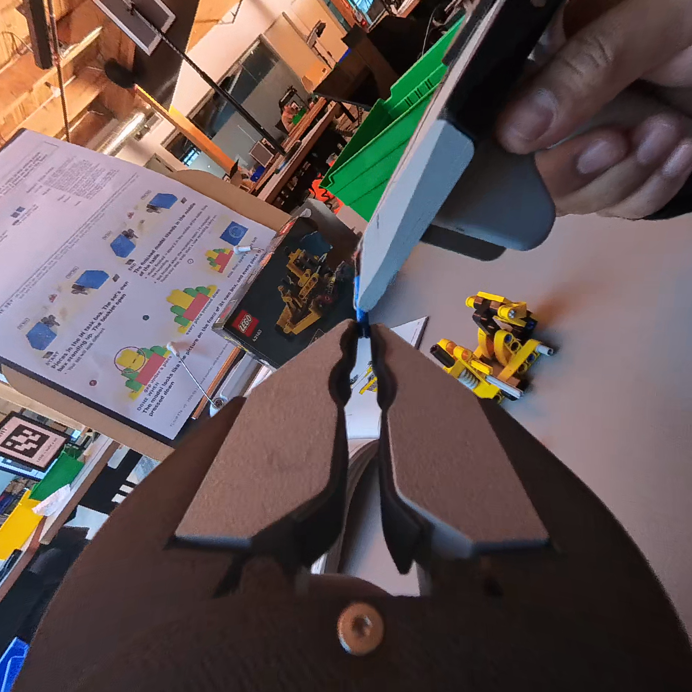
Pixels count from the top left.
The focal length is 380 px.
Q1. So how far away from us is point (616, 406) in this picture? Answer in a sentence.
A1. The range from the camera to point (616, 406) is 172 mm.

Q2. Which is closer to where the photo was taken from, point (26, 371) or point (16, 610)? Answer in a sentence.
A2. Between point (16, 610) and point (26, 371), the nearer to the camera turns out to be point (26, 371).

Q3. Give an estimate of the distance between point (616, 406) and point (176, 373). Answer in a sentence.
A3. Taking depth into account, point (616, 406) and point (176, 373) are 403 mm apart.

